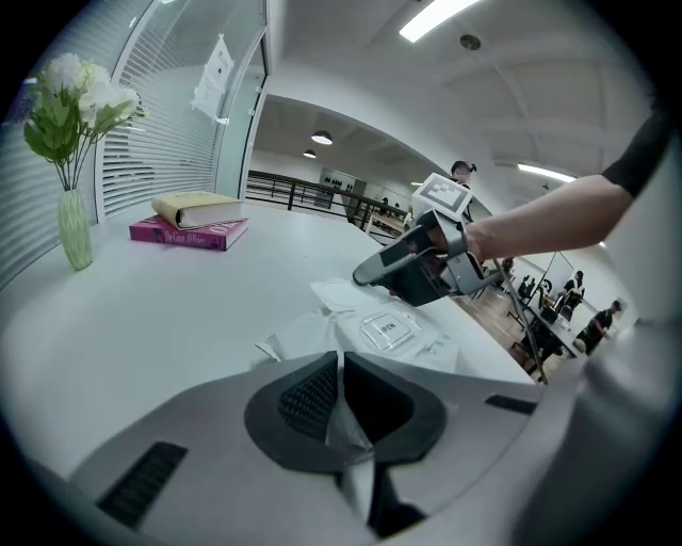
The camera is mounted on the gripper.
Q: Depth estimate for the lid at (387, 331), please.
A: about 4.9 in
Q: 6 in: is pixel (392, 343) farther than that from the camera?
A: no
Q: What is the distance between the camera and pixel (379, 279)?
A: about 8.7 in
